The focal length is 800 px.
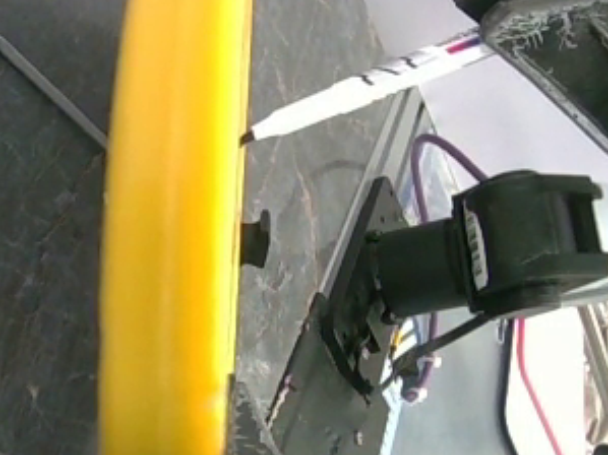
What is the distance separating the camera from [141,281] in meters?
0.061

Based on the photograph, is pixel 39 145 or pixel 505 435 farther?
pixel 505 435

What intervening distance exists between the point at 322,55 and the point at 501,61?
27.1 centimetres

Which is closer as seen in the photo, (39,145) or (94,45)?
(39,145)

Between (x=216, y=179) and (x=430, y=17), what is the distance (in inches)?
30.01

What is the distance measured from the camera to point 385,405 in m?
0.564

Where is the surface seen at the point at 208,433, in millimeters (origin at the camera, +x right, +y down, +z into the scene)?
(-7, 16, 61)

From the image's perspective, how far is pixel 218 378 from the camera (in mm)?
63

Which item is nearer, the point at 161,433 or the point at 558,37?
the point at 161,433

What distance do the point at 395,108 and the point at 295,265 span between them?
0.303 m

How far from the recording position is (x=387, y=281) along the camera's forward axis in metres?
0.559

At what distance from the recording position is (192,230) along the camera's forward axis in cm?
6.2

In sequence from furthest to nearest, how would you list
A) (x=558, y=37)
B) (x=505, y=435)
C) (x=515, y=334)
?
(x=515, y=334) > (x=505, y=435) > (x=558, y=37)

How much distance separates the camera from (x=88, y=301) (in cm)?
31.4

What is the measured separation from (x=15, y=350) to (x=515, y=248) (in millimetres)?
328

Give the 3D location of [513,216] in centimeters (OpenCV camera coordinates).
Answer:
(12.6, -0.6, 51.0)

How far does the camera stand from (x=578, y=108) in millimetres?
285

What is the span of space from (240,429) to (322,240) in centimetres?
43.0

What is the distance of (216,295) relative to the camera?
0.208ft

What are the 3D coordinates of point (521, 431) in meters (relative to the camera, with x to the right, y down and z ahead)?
(0.235, 0.223, 0.886)

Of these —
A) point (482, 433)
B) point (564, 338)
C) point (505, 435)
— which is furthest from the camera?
point (564, 338)

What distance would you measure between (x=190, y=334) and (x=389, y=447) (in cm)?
51.8

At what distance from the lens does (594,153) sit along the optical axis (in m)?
0.871
